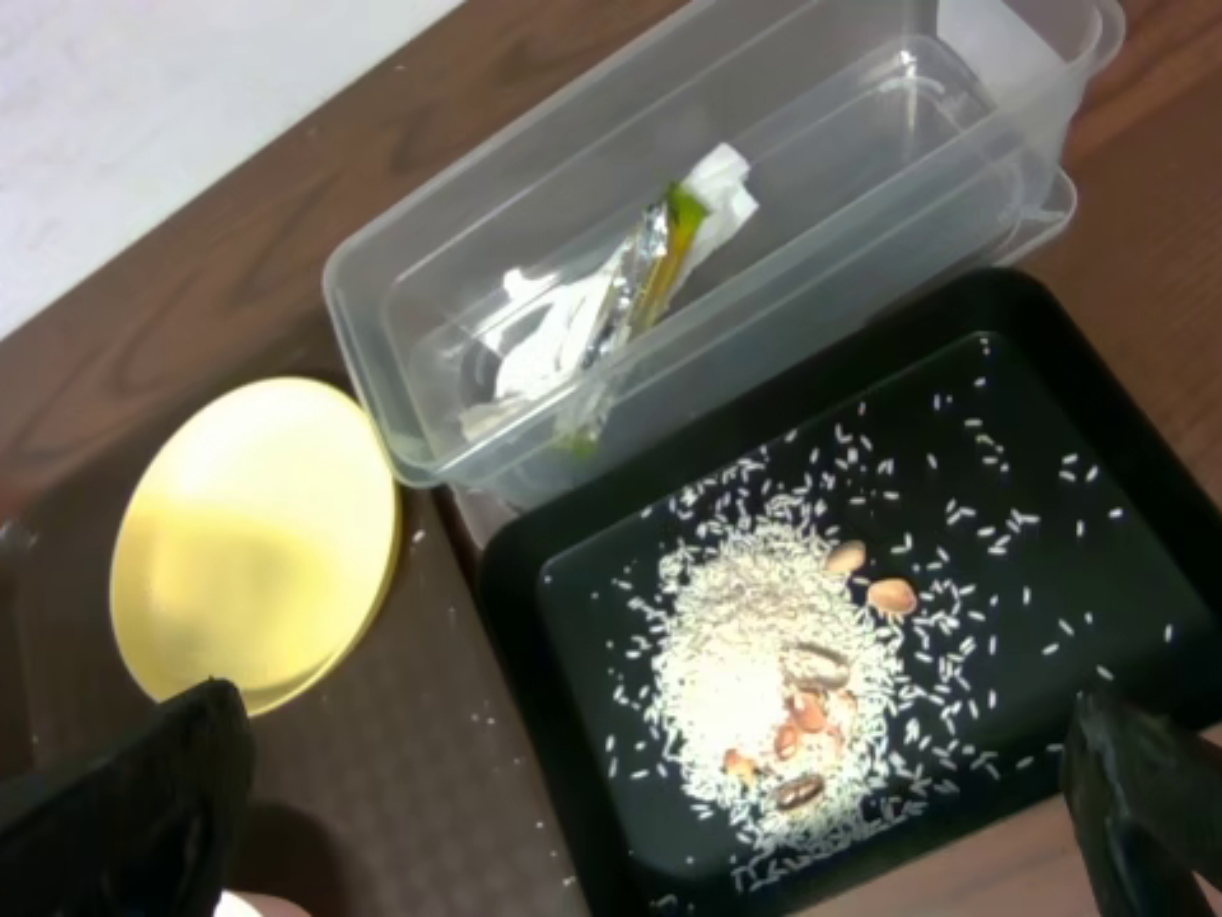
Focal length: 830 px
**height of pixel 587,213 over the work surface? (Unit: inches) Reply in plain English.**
Pixel 587,213 is 1.4 inches above the work surface.

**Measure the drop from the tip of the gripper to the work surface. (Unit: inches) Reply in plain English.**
The fingertips are 10.4 inches off the work surface.

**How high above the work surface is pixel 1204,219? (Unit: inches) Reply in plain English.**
Pixel 1204,219 is 0.0 inches above the work surface.

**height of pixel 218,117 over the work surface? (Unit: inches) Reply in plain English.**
Measured up from the work surface, pixel 218,117 is at 1.4 inches.

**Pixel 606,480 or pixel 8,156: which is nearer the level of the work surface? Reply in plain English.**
The one that's lower is pixel 606,480.

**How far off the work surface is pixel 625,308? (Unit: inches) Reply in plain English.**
Relative to the work surface, the height of pixel 625,308 is 1.8 inches.

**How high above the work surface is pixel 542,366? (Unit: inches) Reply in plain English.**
Pixel 542,366 is 1.1 inches above the work surface.

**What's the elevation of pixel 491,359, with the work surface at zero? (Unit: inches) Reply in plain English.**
Relative to the work surface, the height of pixel 491,359 is 0.9 inches.

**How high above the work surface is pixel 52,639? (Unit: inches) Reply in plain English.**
Measured up from the work surface, pixel 52,639 is at 0.0 inches.

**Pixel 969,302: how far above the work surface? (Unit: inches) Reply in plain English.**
Pixel 969,302 is 1.0 inches above the work surface.

